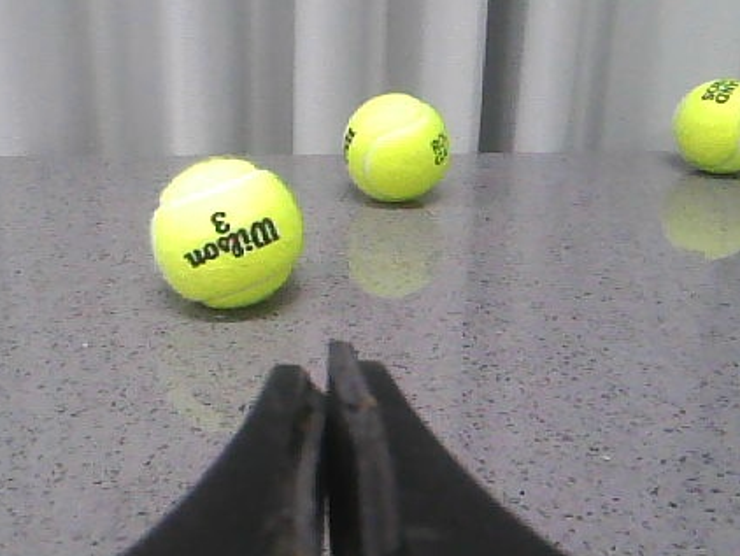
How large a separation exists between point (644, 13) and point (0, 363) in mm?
550

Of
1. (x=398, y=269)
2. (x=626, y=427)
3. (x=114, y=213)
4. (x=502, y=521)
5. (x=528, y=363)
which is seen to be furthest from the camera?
(x=114, y=213)

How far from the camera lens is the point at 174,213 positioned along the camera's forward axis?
1.203 ft

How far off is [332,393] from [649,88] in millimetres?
644

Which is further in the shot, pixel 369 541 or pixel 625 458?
pixel 625 458

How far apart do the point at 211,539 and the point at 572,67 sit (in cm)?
65.1

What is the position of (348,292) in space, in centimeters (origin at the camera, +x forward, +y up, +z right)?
(41.6, -0.7, -1.1)

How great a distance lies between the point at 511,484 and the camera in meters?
0.28

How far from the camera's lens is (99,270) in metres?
0.43

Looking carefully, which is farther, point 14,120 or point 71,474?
point 14,120

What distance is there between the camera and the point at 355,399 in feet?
0.36

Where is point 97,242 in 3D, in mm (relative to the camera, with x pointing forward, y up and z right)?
(471, 19, -151)

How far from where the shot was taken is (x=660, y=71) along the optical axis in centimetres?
69.0

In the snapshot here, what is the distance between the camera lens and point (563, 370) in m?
0.35

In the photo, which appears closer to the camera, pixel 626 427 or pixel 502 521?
pixel 502 521

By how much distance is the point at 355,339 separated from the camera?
0.37 metres

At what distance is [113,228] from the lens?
1.616 ft

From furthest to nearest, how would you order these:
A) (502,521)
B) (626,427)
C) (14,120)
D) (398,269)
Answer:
1. (14,120)
2. (398,269)
3. (626,427)
4. (502,521)

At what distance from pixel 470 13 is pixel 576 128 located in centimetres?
13.4

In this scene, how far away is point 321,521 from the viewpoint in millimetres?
102

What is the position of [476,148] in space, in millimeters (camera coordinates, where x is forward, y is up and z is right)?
(688, 104, 85)

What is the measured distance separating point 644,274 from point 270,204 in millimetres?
198

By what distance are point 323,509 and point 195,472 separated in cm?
18.1
